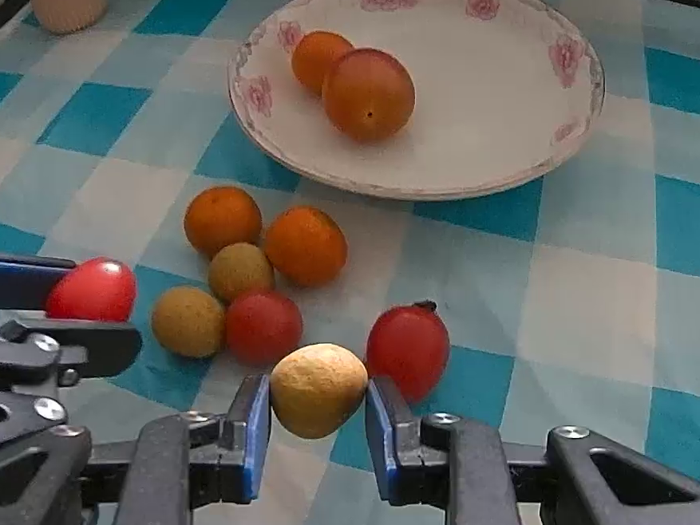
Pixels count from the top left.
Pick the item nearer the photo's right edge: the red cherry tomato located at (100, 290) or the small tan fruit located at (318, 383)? The small tan fruit.
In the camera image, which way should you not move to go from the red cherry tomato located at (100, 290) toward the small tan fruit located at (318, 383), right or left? Left.
